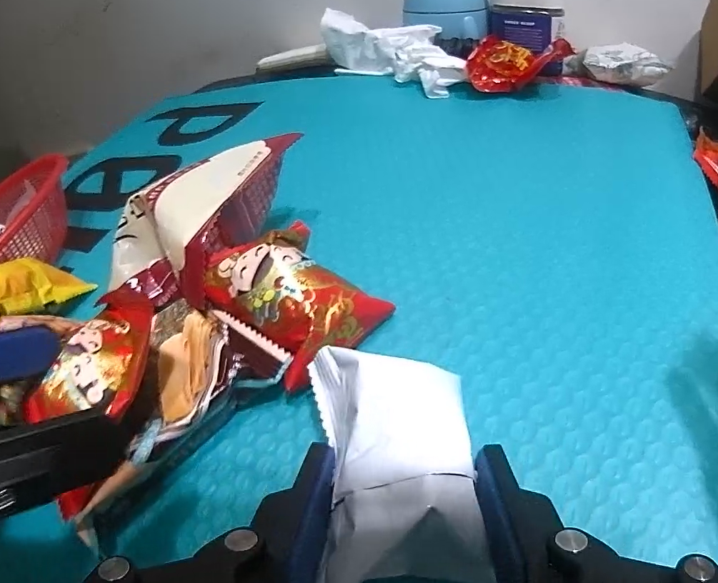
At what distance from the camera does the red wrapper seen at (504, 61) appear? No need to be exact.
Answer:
301mm.
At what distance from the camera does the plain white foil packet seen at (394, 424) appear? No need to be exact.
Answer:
98mm.
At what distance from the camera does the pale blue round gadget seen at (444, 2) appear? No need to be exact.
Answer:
334mm.
